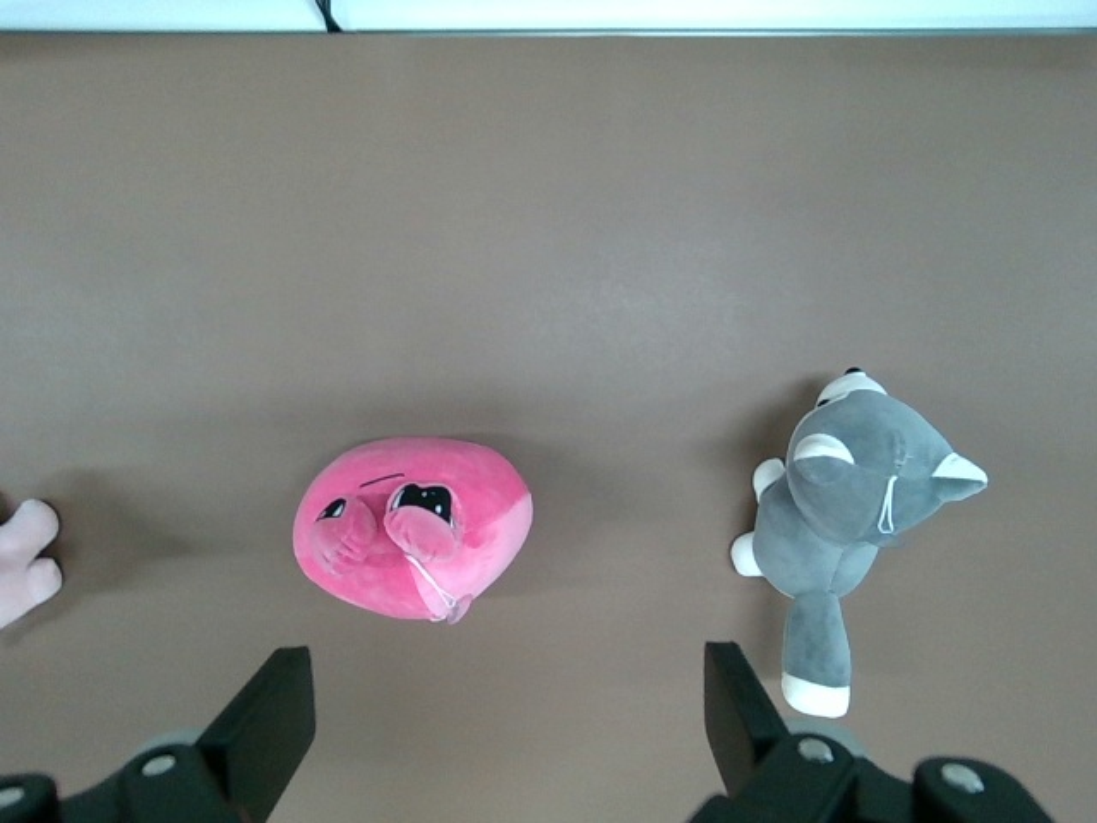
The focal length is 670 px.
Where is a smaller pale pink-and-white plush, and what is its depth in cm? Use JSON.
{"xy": [26, 556], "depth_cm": 57.4}
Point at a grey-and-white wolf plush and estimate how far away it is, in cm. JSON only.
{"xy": [849, 504], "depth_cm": 47.5}
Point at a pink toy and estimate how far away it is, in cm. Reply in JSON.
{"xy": [413, 523], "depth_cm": 43.1}
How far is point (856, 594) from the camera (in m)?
0.626
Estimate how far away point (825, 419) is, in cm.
48.8
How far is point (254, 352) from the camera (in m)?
0.598
